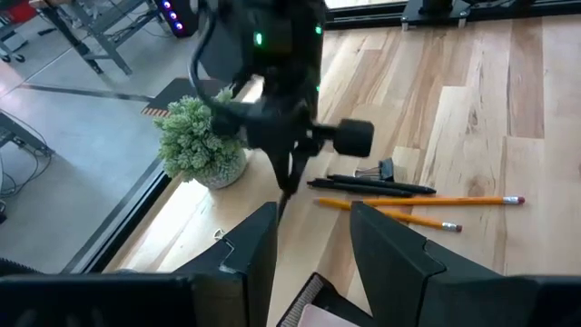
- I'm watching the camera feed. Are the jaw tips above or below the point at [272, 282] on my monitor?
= Above
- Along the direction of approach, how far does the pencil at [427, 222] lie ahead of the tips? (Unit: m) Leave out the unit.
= 0.206
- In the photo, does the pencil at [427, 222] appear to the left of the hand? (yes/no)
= No
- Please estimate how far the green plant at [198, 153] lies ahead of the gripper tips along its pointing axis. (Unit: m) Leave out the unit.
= 0.283
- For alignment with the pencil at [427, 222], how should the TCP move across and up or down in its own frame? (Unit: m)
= right 0.148; down 0.125
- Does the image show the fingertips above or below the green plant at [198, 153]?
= Below
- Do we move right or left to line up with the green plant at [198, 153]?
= left
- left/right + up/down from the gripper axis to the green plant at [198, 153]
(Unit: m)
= left 0.139; down 0.065
